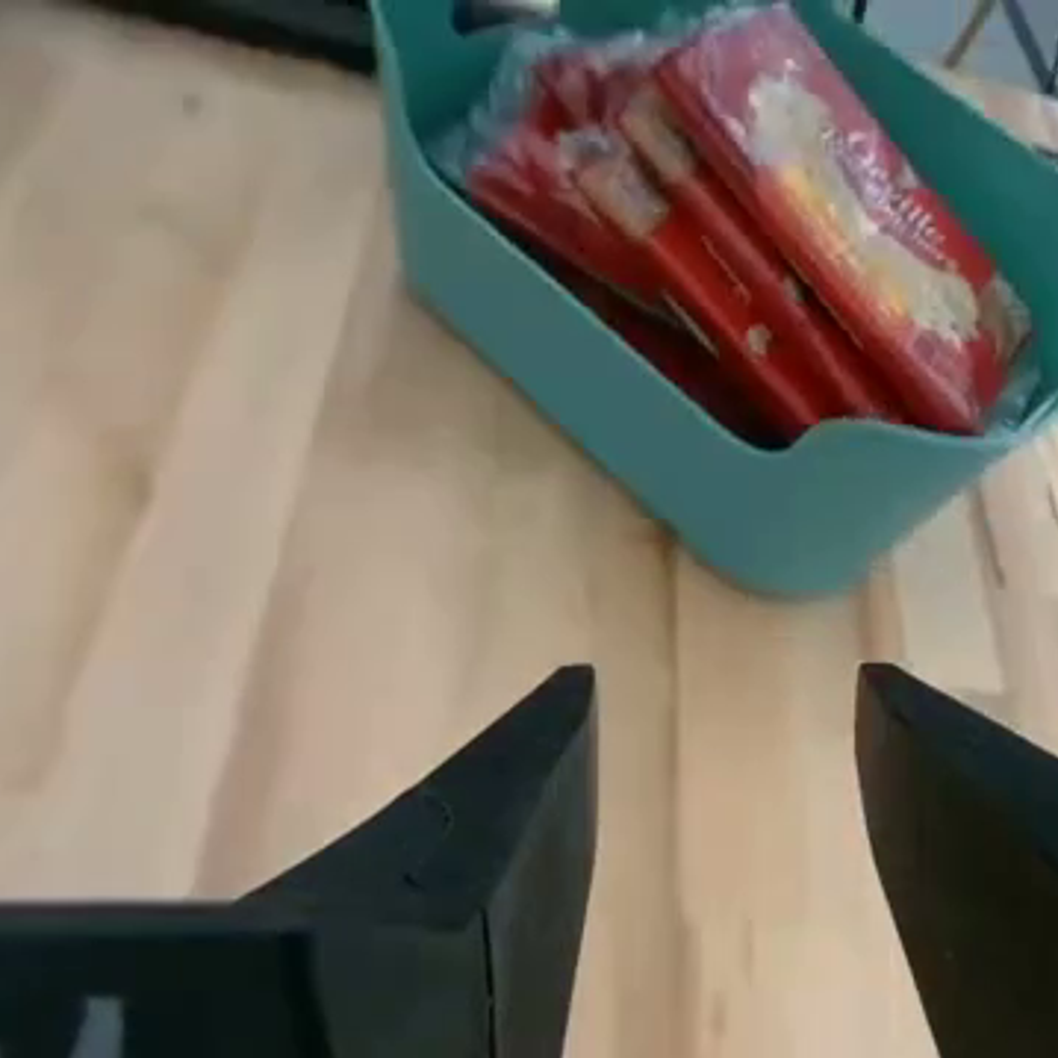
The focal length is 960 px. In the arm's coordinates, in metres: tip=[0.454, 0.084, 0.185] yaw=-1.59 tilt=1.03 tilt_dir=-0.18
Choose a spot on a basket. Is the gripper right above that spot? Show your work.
Basket: pixel (803, 484)
Where the gripper would land: (498, 1024)
Gap right in the picture ≈ 0.068 m
Gap up in the picture ≈ 0.140 m
Picture right, in the arm's axes = (cos(yaw), sin(yaw)) = (cos(-1.59), sin(-1.59)) = (-0.019, -1.000)
Picture up, in the arm's axes = (-sin(yaw), cos(yaw)) = (1.000, -0.019)
Move = gap right × picture right + gap up × picture up = 0.068 × (-0.019, -1.000) + 0.140 × (1.000, -0.019) = (0.139, -0.071) m
Target = tip + move = (0.454, 0.084) + (0.139, -0.071) = (0.593, 0.013) m
Distance to move = √(0.139² + (-0.071)²) = 0.156 m
Lined up (within 0.02 m)? 0.156 ≥ 0.02, so no
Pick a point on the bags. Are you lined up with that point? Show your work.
Bags: pixel (808, 204)
Where the gripper would land: (498, 1024)
Gap right in the picture ≈ 0.061 m
Gap up in the picture ≈ 0.222 m
Picture right, in the arm's axes = (cos(yaw), sin(yaw)) = (cos(-1.59), sin(-1.59)) = (-0.019, -1.000)
Picture up, in the arm's axes = (-sin(yaw), cos(yaw)) = (1.000, -0.019)
Move = gap right × picture right + gap up × picture up = 0.061 × (-0.019, -1.000) + 0.222 × (1.000, -0.019) = (0.221, -0.065) m
Target = tip + move = (0.454, 0.084) + (0.221, -0.065) = (0.675, 0.019) m
Distance to move = √(0.221² + (-0.065)²) = 0.230 m
Lined up (within 0.02 m)? 0.230 ≥ 0.02, so no
